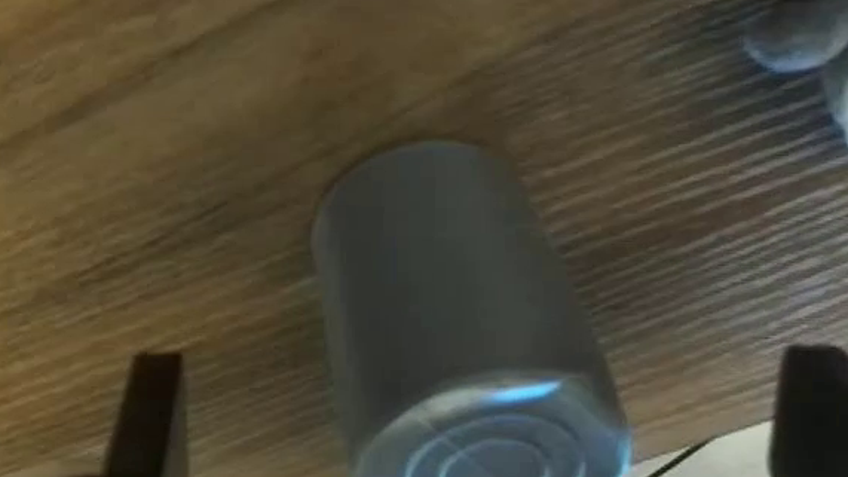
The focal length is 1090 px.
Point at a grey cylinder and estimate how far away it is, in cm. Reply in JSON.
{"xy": [477, 403], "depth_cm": 15.0}
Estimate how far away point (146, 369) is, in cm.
14.8
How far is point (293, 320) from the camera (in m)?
0.224
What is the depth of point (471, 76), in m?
0.189
